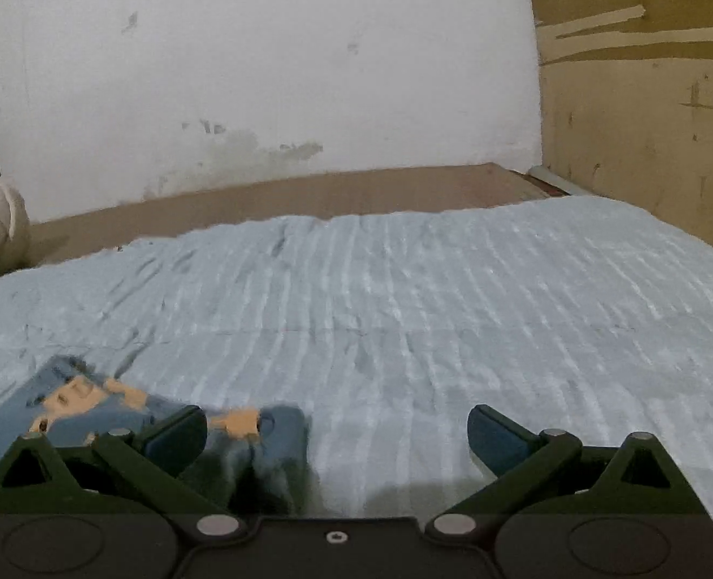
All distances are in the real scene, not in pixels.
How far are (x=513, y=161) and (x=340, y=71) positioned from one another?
2.079 feet

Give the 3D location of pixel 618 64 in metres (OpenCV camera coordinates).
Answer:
(0.564, -0.487, 0.630)

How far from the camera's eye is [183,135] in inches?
50.25

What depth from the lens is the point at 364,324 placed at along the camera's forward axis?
0.296 meters

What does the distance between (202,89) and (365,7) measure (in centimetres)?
61.3

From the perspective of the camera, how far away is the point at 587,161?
2.866 feet

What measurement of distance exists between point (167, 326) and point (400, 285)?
202 mm

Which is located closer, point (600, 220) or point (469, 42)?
point (600, 220)

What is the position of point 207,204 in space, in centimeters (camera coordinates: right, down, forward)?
(-42.0, -24.5, 107.6)

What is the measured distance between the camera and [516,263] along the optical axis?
35.5 cm

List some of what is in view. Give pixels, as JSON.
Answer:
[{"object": "pants", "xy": [79, 413]}]

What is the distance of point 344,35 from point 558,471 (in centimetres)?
134.2

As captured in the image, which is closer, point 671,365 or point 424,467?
point 424,467

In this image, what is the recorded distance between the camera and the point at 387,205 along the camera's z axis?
2.752ft

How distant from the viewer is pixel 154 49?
1133 millimetres

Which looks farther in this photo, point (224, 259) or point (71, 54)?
point (71, 54)

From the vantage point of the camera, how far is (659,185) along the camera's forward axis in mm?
579

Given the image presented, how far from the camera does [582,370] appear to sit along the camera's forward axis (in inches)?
8.78
